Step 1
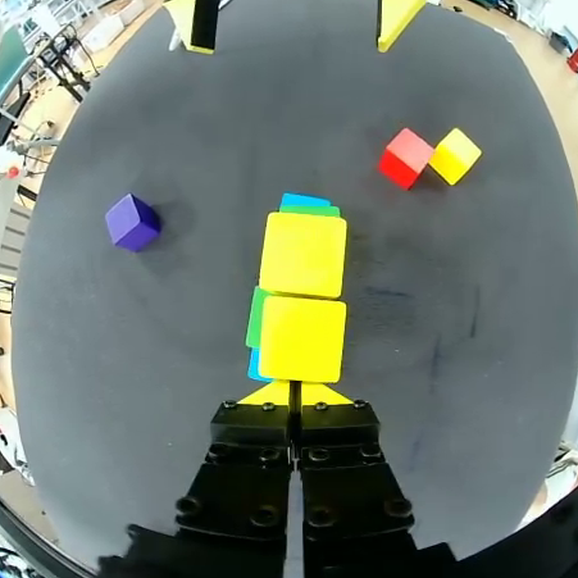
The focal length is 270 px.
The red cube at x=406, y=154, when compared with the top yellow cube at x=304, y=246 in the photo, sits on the right.
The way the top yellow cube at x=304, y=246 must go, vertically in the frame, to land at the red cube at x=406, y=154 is up.
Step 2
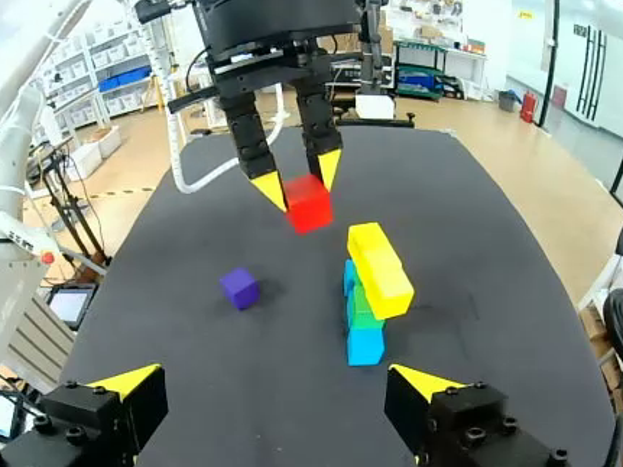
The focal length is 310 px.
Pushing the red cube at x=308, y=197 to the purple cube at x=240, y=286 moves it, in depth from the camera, farther
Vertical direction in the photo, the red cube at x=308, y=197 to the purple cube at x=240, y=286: down.
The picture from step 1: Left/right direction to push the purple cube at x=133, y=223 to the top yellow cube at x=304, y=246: right.
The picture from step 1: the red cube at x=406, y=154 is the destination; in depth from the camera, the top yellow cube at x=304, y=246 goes farther
